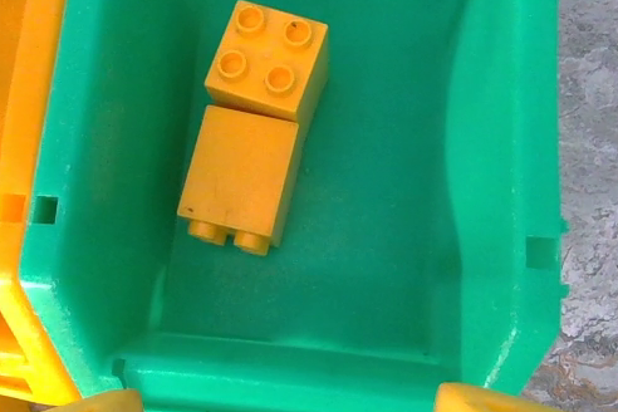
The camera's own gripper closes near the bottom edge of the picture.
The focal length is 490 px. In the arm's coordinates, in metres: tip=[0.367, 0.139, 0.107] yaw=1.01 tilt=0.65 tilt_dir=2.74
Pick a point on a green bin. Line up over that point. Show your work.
Green bin: pixel (297, 376)
Where the gripper would land: (309, 382)
Error right in the image ≈ -0.003 m
Error up in the image ≈ 0.001 m
Image right, in the arm's axes = (cos(yaw), sin(yaw)) = (cos(1.01), sin(1.01)) = (0.532, 0.847)
Image up, in the arm's axes = (-sin(yaw), cos(yaw)) = (-0.847, 0.532)
Move = error right × image right + error up × image up = -0.003 × (0.532, 0.847) + 0.001 × (-0.847, 0.532) = (-0.002, -0.002) m
Target = tip + move = (0.367, 0.139) + (-0.002, -0.002) = (0.365, 0.137) m
Distance to move = √((-0.002)² + (-0.002)²) = 0.003 m
Lined up already (within 0.02 m)? 0.003 < 0.02, so yes
